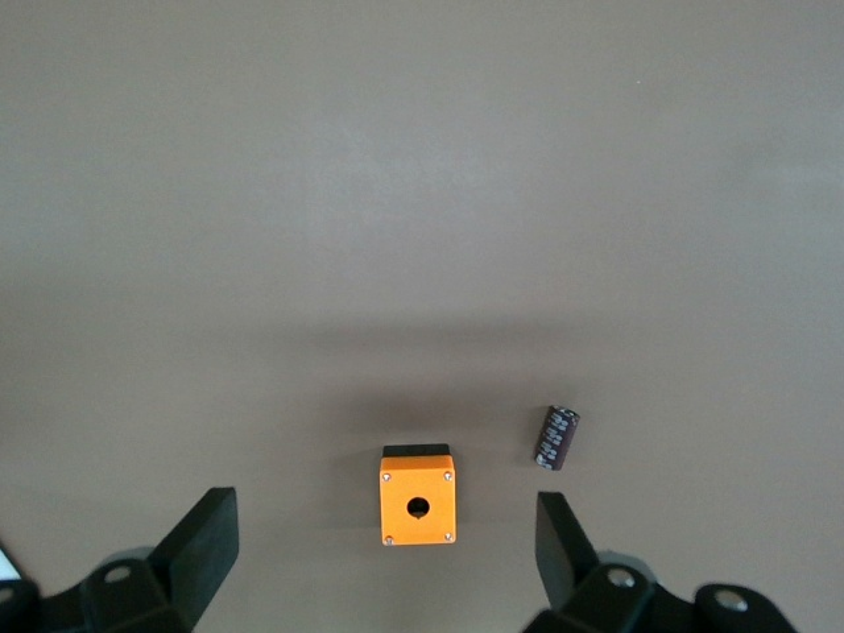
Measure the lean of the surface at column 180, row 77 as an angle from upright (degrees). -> 90°
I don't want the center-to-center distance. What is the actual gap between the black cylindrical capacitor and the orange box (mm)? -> 89mm
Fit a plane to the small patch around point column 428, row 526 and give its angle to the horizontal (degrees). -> 3°
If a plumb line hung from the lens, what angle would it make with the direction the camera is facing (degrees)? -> 9°
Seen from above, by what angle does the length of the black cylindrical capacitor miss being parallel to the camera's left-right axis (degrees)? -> 72°
